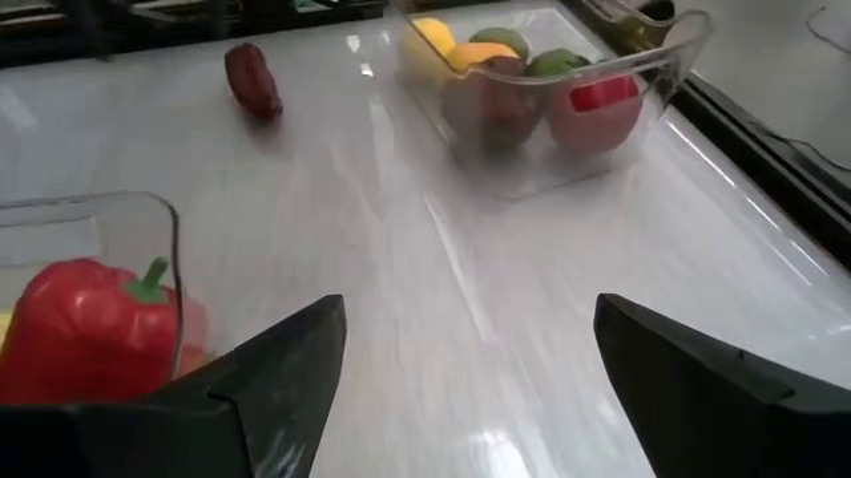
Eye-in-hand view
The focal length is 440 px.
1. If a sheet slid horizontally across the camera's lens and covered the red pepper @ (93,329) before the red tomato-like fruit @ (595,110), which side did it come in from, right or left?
left
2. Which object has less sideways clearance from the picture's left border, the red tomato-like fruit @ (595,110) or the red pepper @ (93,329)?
the red pepper
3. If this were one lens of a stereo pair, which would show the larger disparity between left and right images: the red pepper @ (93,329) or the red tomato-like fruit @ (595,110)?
the red pepper
